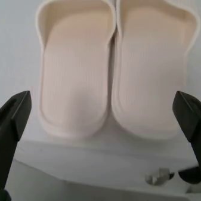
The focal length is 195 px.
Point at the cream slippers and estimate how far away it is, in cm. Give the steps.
Pixel: (106, 65)
Edge pixels: (41, 69), (185, 69)
Size in the image = 185 - 41 = 144 px
Physical size ≈ 17.5 cm
Distance from the camera = focal length · physical size / size in the image = 195 · 17.5 / 144 = 23.7 cm
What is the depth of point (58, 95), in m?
0.224
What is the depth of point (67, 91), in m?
0.225
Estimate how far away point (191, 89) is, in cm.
24.5
